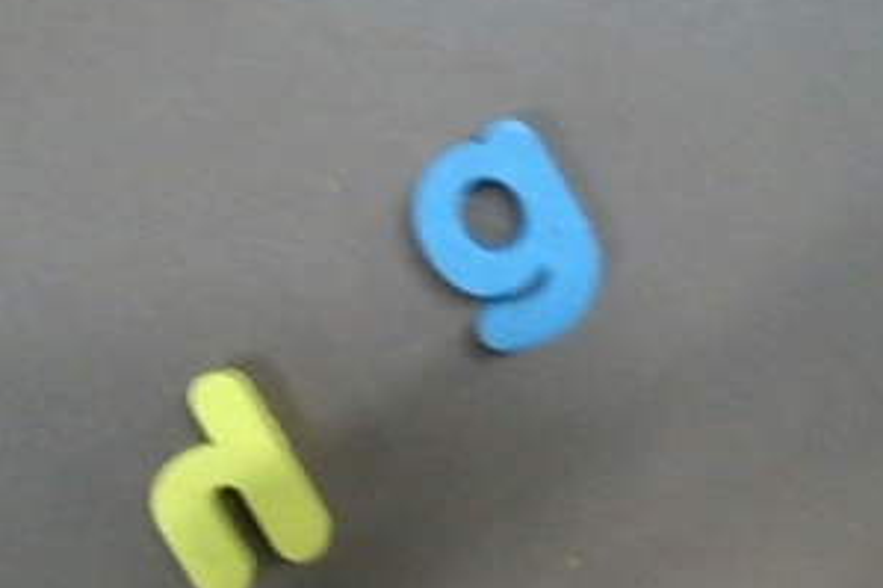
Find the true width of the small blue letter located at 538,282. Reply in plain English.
A gripper closing on the small blue letter located at 538,282 needs an opening of about 24 millimeters.
